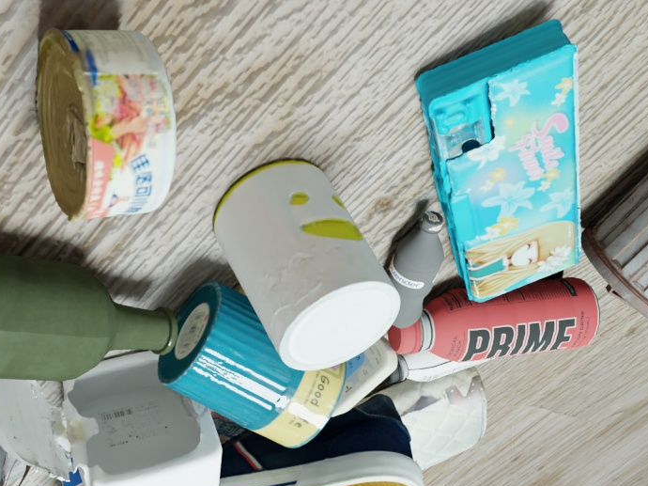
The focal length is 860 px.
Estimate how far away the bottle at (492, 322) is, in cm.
73.4
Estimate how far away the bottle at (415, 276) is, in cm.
65.5
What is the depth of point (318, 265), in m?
0.49
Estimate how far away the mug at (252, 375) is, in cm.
59.9
